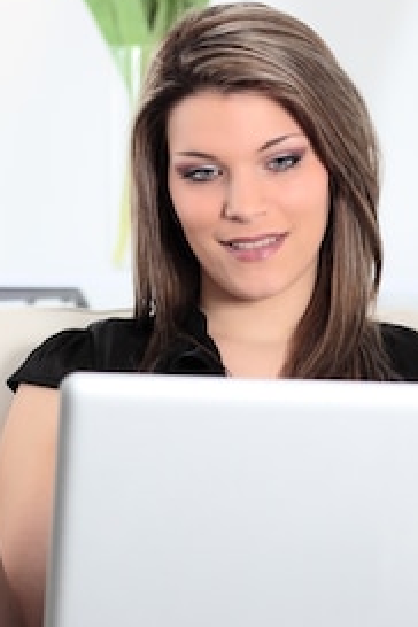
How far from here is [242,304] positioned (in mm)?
2154

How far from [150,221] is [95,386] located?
786 millimetres

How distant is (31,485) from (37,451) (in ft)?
0.11

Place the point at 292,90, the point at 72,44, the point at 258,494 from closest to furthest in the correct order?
the point at 258,494
the point at 292,90
the point at 72,44

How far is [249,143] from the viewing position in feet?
6.77

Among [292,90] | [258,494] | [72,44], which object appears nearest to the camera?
[258,494]

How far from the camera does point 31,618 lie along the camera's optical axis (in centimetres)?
198

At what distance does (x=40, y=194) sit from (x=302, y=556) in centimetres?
302

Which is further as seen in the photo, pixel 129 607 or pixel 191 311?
pixel 191 311

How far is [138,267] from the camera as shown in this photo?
2.17 meters

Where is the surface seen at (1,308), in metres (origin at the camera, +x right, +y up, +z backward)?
(-0.23, 0.01, -2.26)

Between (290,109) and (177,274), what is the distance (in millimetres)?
218

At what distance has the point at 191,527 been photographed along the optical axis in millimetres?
1400

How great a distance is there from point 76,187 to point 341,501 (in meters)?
3.03

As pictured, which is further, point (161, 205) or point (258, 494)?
point (161, 205)

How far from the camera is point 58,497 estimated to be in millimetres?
1398

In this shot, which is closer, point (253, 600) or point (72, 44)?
point (253, 600)

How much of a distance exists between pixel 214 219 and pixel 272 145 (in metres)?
0.09

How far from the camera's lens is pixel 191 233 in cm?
209

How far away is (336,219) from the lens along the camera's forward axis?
2157 millimetres

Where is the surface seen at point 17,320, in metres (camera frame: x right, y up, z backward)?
(-0.21, -0.01, -2.25)

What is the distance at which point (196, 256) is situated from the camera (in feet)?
7.15

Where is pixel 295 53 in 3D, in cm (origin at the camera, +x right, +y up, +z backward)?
(9, 26, -207)
